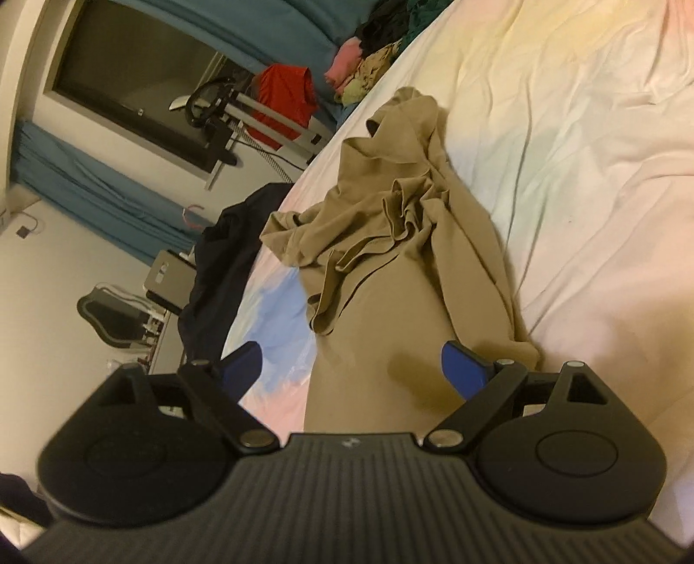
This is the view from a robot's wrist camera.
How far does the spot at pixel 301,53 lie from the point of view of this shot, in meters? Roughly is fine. about 1.09m
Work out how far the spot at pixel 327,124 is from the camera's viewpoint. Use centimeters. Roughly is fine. about 120cm
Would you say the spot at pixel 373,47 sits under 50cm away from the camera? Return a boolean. false
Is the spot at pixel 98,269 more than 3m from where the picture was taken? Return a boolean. false
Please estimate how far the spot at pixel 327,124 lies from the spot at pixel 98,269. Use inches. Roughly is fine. about 70in
